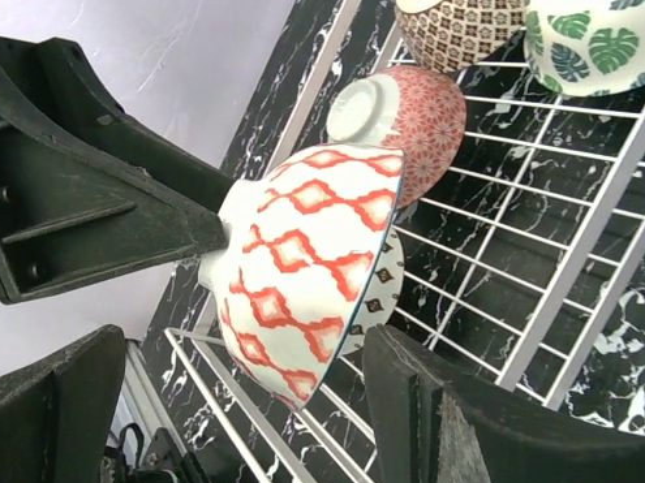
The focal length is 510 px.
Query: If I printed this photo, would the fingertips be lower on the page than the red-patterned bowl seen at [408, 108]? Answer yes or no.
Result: Yes.
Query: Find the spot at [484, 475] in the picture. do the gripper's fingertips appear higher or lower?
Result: Higher.
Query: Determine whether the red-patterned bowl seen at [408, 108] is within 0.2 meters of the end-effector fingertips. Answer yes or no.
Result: No.
